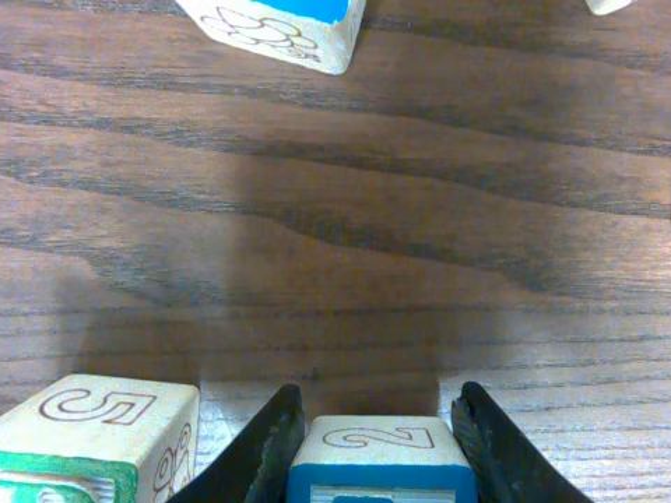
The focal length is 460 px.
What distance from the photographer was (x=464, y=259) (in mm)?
101

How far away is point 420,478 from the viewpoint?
0.229ft

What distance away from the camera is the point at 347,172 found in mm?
99

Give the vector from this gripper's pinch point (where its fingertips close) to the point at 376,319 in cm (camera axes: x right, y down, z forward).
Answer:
(0.3, -1.8, 0.8)

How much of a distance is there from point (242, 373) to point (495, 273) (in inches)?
2.45

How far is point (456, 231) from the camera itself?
10.0 cm

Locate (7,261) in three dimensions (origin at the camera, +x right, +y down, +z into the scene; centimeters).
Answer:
(-7.1, 0.2, 10.5)

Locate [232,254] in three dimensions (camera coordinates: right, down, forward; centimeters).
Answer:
(-2.2, 0.1, 10.2)

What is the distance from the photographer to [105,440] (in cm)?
8.3

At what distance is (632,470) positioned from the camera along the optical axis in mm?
106

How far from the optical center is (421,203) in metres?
0.10

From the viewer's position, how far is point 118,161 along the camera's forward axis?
10.1 centimetres

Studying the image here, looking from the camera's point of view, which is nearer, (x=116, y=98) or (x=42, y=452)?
(x=42, y=452)

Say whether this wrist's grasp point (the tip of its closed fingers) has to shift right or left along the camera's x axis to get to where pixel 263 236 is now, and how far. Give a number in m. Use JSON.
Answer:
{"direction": "left", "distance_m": 0.022}

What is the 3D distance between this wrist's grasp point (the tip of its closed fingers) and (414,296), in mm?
27

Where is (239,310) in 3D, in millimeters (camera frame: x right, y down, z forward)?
(-21, 13, 104)

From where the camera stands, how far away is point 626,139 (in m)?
0.10

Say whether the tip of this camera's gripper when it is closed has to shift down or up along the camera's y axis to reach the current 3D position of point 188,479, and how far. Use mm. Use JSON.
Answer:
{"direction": "down", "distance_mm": 18}

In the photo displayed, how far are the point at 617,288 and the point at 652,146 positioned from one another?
0.109ft

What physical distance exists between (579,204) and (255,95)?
75mm

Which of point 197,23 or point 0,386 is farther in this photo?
point 0,386

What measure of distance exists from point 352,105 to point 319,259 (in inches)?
1.34

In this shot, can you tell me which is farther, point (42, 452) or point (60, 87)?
point (60, 87)

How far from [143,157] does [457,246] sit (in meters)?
0.07

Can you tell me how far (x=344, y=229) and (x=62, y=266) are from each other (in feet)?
0.20
